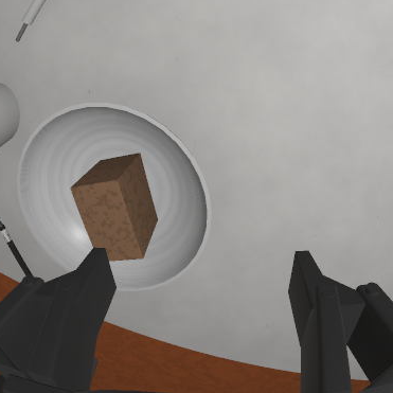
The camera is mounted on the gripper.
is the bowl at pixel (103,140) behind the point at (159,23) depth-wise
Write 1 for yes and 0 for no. 1
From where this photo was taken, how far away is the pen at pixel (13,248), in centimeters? Approximately 29.4 centimeters
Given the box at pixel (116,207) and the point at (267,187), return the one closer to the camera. The box at pixel (116,207)
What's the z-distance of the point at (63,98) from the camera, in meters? Approximately 0.225 meters
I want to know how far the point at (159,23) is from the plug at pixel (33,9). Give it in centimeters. Approximately 10.7 centimeters
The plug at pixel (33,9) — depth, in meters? Approximately 0.184 meters
